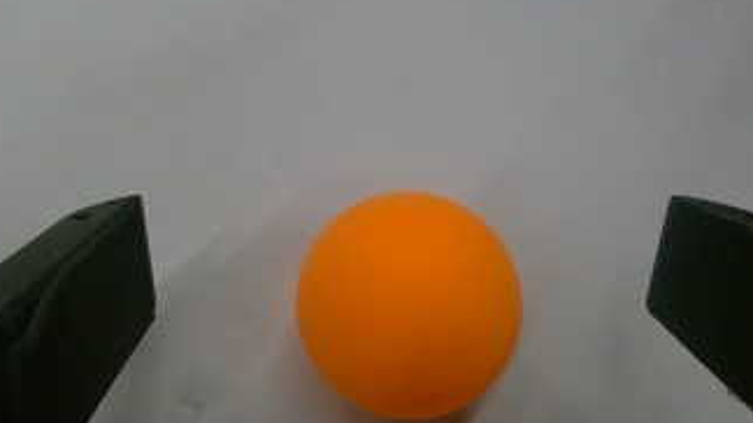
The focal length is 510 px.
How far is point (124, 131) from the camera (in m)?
0.124
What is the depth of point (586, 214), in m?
0.131
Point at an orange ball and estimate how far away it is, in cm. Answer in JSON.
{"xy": [410, 289], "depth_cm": 7.7}
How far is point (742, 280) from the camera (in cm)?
7.3
